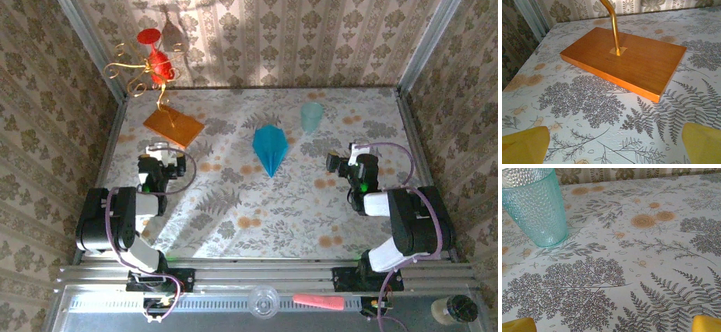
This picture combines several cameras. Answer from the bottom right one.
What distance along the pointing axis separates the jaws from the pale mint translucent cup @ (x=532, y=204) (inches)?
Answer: About 4.8 inches.
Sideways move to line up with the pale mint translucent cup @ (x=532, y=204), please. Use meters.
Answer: 0.092 meters left.
